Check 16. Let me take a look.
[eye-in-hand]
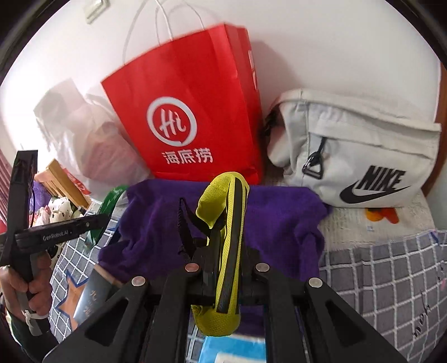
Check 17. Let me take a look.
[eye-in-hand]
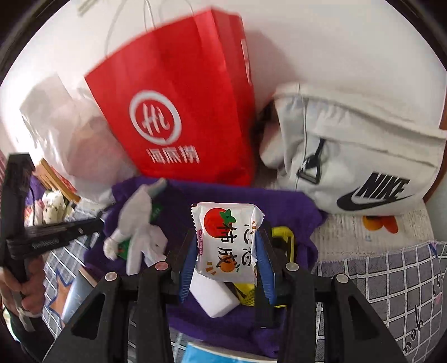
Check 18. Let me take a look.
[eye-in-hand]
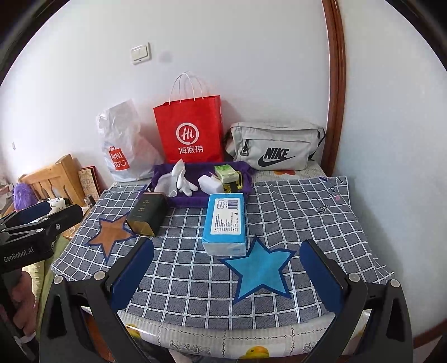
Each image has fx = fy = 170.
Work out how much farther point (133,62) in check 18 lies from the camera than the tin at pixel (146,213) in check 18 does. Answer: 93 mm
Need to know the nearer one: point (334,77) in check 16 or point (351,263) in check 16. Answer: point (351,263) in check 16
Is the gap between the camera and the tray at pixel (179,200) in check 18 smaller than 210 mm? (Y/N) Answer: N
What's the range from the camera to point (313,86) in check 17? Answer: 151 mm
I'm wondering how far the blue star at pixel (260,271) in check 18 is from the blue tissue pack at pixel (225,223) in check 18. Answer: 128 mm
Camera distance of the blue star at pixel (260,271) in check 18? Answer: 327 mm
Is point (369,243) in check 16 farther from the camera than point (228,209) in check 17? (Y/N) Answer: Y
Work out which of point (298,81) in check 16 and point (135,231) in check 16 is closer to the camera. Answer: point (298,81) in check 16
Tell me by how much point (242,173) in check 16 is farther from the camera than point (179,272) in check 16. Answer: 206 mm
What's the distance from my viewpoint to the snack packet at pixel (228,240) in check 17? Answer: 111 mm
